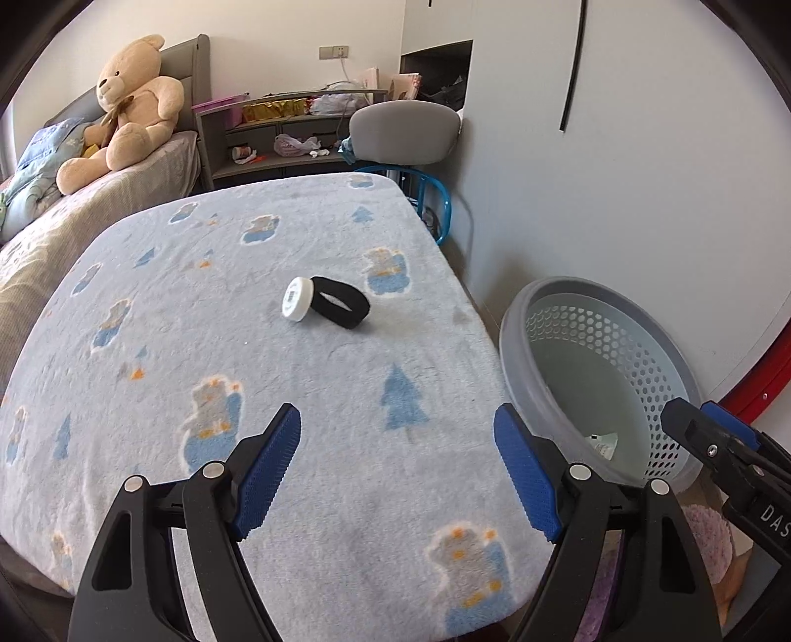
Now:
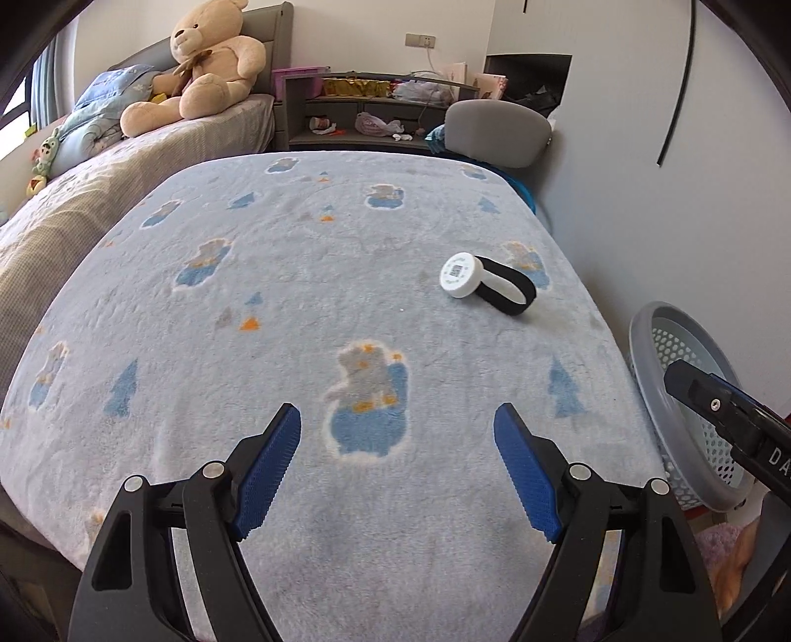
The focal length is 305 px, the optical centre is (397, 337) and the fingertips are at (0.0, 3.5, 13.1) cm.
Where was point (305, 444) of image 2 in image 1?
[167, 467]
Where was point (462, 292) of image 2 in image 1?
[297, 316]
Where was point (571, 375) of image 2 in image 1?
[414, 381]
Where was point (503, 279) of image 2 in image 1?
[331, 296]
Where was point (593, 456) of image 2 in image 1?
[433, 467]
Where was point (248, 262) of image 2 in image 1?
[141, 319]
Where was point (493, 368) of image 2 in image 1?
[320, 387]
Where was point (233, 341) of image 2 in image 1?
[126, 389]
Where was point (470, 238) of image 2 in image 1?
[329, 255]
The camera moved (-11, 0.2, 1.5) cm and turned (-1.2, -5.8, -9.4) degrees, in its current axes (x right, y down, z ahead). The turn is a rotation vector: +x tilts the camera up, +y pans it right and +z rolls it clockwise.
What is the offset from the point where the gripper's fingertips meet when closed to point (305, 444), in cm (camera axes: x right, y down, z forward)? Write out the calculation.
In image 1: (167, 467)
Lens distortion: too large to triangulate
Depth ≈ 16.4 cm
Right of the camera ≈ -5.3 cm
Down from the camera ≈ 6.2 cm
From the fingertips = (right, down, depth) - fingertips = (-5.3, 6.2, 16.4) - (0.0, 3.5, 13.1) = (-5.3, 2.7, 3.3) cm
Between the fingers? no
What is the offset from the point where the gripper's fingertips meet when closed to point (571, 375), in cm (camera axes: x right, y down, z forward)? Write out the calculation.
In image 1: (414, 381)
Lens distortion: too large to triangulate
Depth ≈ 21.7 cm
Right of the camera ≈ 14.1 cm
Down from the camera ≈ 3.1 cm
From the fingertips = (right, down, depth) - fingertips = (14.1, 3.1, 21.7) - (0.0, 3.5, 13.1) = (14.1, -0.4, 8.6) cm
Between the fingers? no
